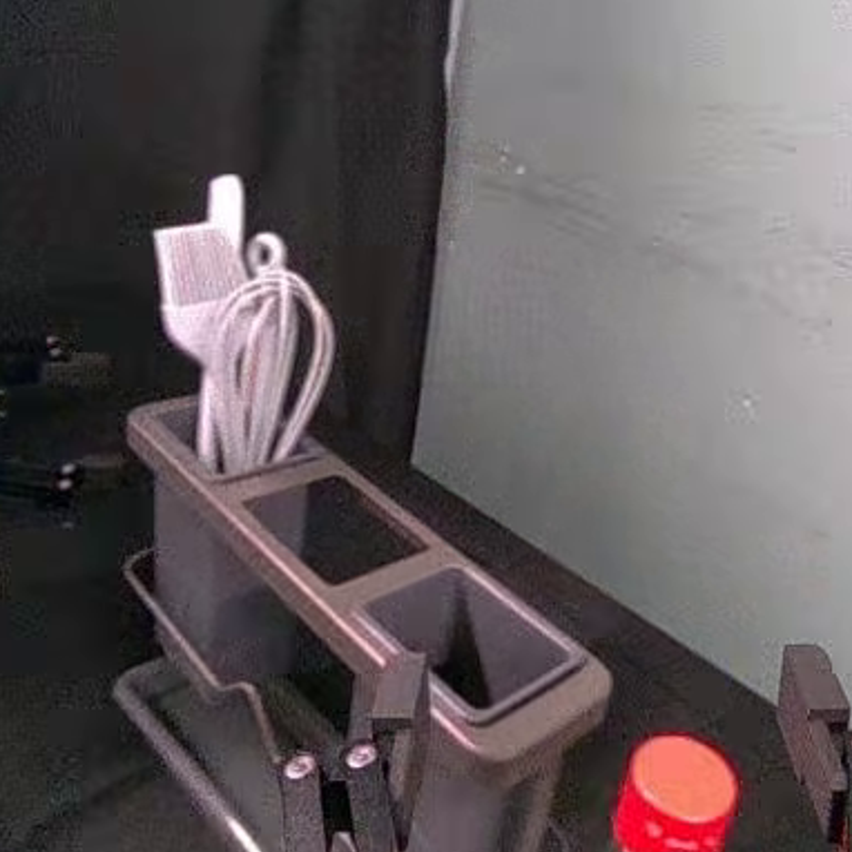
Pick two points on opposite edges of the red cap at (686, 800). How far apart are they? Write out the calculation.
Actual size ≈ 3.1 cm
Edge pixels: (621, 788), (737, 811)
Apparent size = √((737 - 621)² + (811 - 788)²) = 118 px
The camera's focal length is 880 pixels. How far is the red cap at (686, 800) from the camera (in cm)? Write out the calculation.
Distance from the camera = focal length · actual size / apparent size = 880 · 3.1 / 118 = 23.1 cm
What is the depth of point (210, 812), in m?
0.370
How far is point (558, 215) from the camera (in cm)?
92.7
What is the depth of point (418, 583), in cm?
30.7
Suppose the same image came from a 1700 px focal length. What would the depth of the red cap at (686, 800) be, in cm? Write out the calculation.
Distance from the camera = focal length · actual size / apparent size = 1700 · 3.1 / 118 = 44.7 cm
